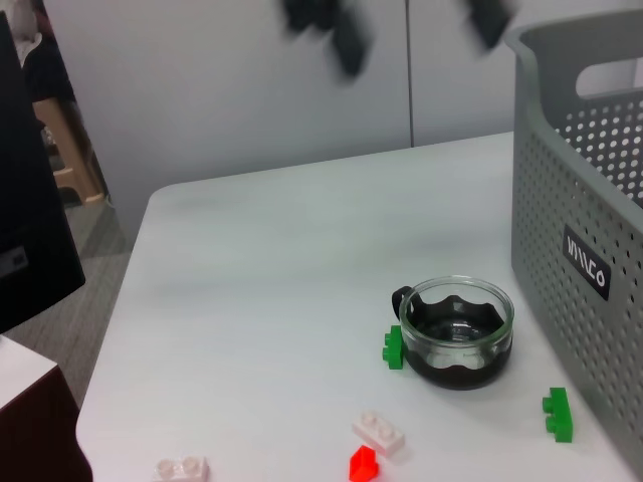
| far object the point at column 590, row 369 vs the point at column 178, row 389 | the point at column 178, row 389 |
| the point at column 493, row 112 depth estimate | 75.7 centimetres |
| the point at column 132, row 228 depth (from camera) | 80.1 centimetres |
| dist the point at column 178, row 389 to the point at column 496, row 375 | 22.7 centimetres |
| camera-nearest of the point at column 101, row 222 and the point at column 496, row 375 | the point at column 496, row 375 |
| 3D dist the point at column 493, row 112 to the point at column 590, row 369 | 46.4 centimetres |
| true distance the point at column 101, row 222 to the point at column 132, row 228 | 154.2 centimetres |
